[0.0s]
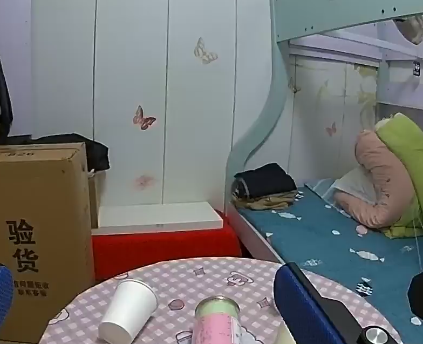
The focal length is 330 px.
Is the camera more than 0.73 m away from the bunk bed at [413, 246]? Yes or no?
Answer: yes
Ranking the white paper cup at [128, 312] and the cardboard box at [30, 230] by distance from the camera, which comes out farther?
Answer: the cardboard box
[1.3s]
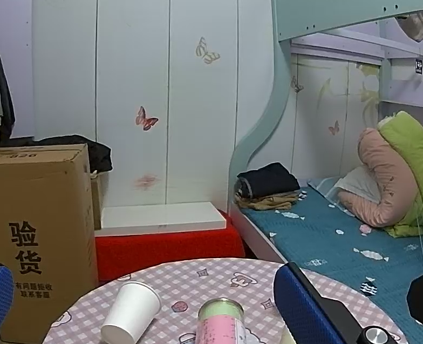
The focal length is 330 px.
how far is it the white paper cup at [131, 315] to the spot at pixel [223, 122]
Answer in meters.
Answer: 1.55 m
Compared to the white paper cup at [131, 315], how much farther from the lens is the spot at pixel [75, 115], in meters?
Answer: 1.22 m
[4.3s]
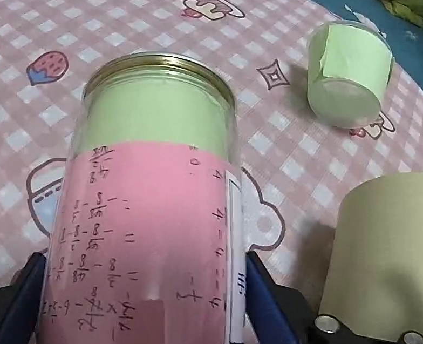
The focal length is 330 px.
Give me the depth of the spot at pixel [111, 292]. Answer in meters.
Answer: 0.08 m
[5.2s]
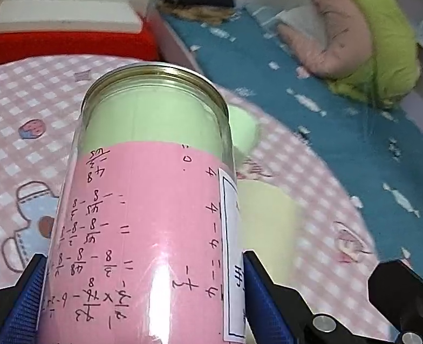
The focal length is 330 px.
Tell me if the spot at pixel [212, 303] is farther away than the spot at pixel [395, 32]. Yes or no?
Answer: no
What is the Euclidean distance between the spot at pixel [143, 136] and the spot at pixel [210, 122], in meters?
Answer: 0.03 m
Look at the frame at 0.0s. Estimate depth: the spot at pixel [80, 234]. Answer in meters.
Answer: 1.11 m
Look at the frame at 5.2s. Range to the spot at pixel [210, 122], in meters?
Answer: 0.12 m
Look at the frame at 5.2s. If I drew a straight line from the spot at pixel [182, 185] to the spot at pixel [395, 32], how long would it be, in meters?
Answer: 1.57 m
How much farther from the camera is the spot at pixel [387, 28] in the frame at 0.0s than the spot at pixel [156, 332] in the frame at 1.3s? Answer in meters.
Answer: 1.50 m
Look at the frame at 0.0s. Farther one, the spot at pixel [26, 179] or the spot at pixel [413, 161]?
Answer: the spot at pixel [413, 161]
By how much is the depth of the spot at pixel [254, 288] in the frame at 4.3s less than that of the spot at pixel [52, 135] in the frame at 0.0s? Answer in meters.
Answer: 1.50 m
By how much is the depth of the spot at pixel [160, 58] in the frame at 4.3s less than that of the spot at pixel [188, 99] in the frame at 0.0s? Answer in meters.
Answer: 1.69 m
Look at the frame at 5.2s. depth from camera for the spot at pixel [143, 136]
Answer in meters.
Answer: 0.10 m
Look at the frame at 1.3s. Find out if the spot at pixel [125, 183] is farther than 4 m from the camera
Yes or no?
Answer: no
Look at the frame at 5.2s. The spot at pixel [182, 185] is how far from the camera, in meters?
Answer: 0.10 m
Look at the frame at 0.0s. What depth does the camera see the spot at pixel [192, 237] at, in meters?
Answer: 1.58 m
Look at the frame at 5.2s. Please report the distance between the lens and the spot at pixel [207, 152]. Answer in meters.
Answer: 0.11 m
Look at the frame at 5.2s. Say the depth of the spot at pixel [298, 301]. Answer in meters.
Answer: 0.09 m
